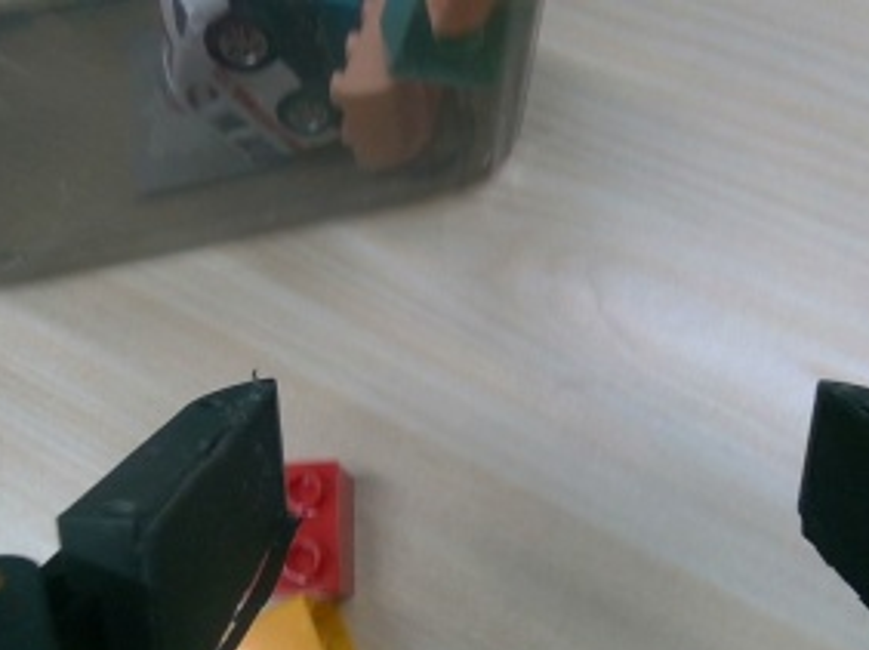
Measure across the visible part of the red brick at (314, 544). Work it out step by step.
True size ≈ 3.2 cm
Endpoints: (314, 460), (314, 599)
Apparent size = 599 - 460 = 139 px
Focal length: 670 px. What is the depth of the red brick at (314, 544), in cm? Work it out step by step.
Depth = focal length · true size / apparent size = 670 · 3.2 / 139 = 15.4 cm
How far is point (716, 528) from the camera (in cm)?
17.7
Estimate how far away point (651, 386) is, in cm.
19.1
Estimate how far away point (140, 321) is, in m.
0.202
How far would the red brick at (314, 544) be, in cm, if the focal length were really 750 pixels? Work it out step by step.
Depth = focal length · true size / apparent size = 750 · 3.2 / 139 = 17.3 cm
